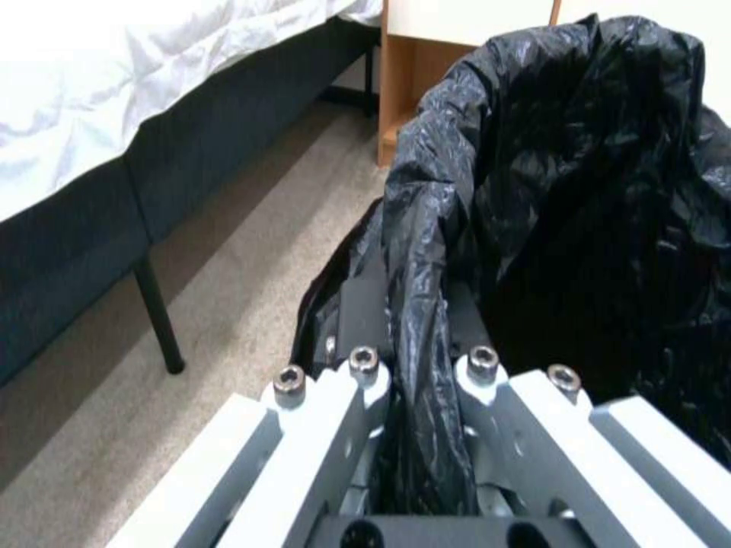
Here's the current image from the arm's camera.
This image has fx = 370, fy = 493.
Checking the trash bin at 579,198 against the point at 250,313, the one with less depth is the trash bin at 579,198.
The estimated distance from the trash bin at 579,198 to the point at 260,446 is 18 centimetres.
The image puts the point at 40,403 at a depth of 58 centimetres.
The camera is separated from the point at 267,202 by 96 centimetres.
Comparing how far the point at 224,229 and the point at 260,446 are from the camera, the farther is the point at 224,229.
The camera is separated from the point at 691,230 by 17 centimetres.
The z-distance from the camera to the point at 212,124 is 57 centimetres.
